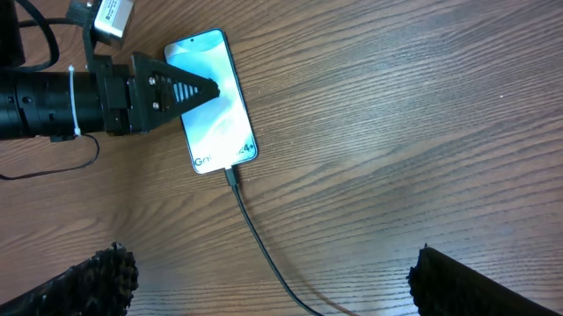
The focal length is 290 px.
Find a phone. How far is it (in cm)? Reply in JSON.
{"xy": [220, 136], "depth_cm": 34.0}
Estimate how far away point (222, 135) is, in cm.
33.9
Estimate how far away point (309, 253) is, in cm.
31.9
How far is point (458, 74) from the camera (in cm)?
26.0
